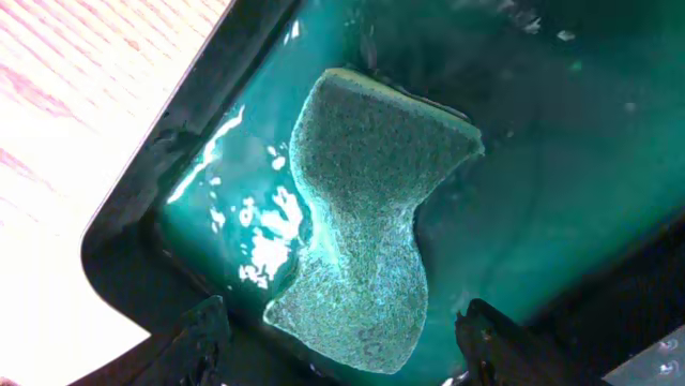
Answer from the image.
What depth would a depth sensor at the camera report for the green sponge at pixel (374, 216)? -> 13.7 centimetres
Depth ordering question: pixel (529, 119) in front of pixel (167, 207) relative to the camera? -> Yep
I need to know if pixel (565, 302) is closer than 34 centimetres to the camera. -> Yep
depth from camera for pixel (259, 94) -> 15.0 centimetres
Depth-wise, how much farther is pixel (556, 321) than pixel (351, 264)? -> 2.5 centimetres
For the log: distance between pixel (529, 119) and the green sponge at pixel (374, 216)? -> 7.7 centimetres
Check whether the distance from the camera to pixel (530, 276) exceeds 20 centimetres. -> Nope
